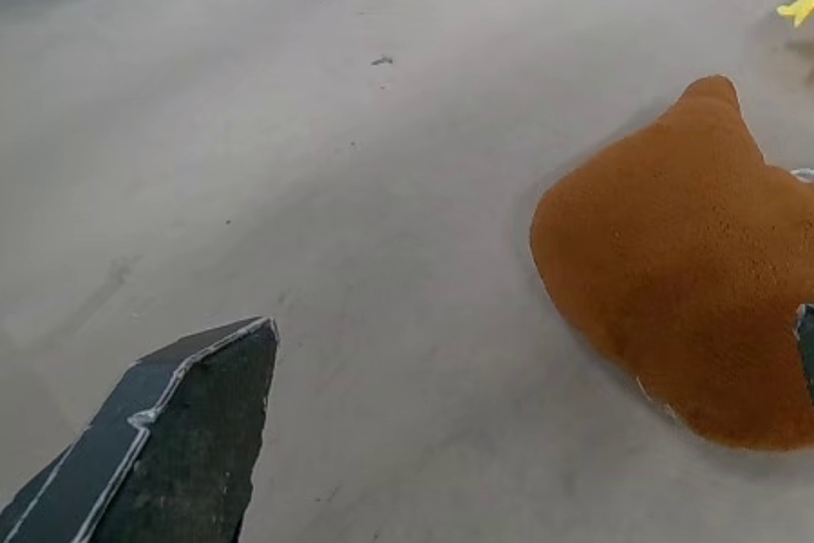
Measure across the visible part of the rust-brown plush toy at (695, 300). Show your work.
True span ~ 6.4 cm
Edges: (640, 383), (783, 171)
Apparent span = sqrt((783 - 640)**2 + (383 - 171)**2) = 256 px
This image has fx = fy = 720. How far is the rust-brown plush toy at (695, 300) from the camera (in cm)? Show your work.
Distance = focal length * true span / apparent span = 720 * 6.4 / 256 = 18.0 cm
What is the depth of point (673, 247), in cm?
17.3
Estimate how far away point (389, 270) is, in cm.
20.7
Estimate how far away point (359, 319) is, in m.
0.197
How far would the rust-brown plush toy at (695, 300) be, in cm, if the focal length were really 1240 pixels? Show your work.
Distance = focal length * true span / apparent span = 1240 * 6.4 / 256 = 31.0 cm
